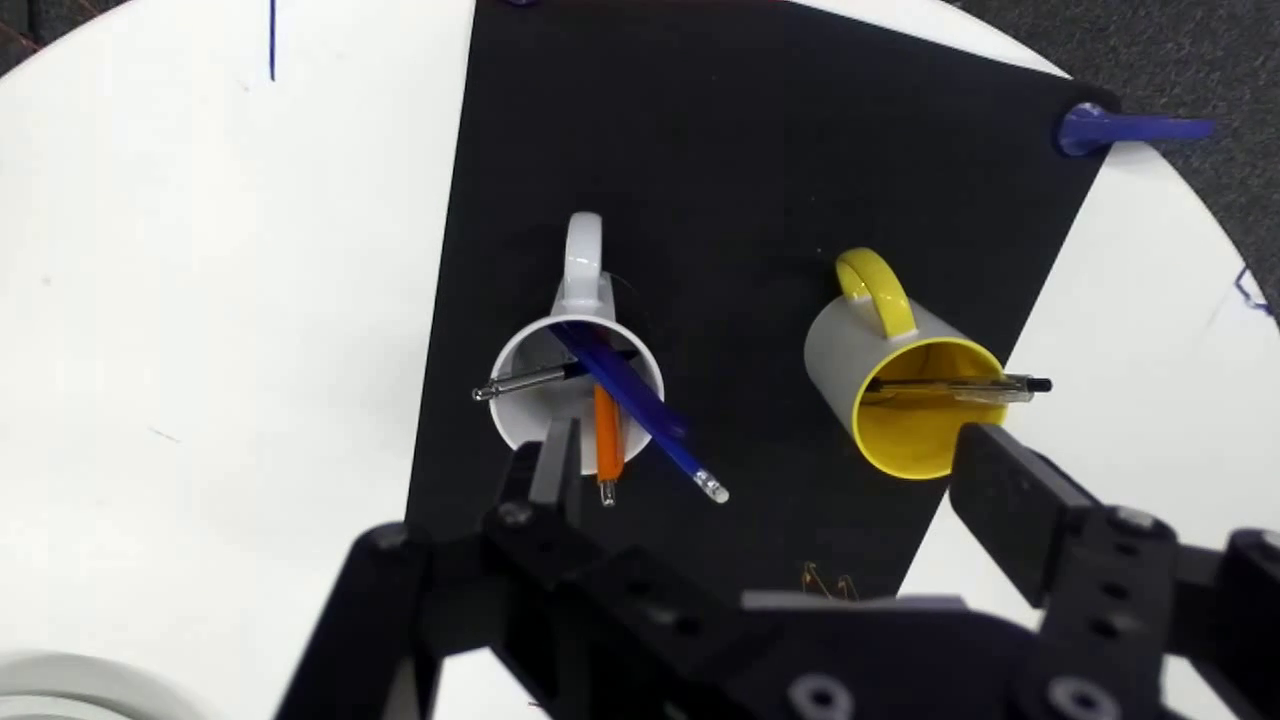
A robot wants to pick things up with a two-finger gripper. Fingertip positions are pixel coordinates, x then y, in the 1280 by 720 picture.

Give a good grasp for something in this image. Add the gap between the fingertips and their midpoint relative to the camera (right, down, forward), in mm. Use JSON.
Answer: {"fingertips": [[596, 407], [634, 293]], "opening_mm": 66, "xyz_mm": [-8, -4, 354]}

